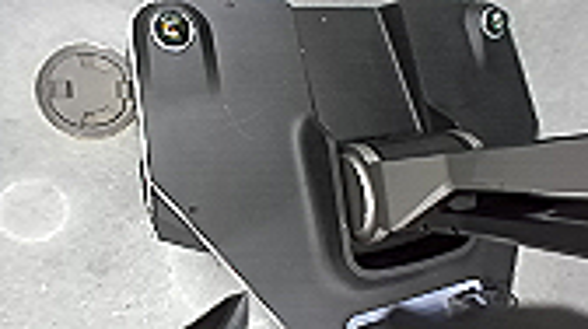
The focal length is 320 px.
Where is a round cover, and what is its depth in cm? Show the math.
Location: (85, 89)
Opposite edges: (84, 43), (84, 134)
Apparent size = 134 - 43 = 91 px
Real size ≈ 18.2 cm
Depth = focal length * real size / apparent size = 320 * 18.2 / 91 = 64.0 cm
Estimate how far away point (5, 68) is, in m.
0.606
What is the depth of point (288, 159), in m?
0.419
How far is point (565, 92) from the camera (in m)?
0.988
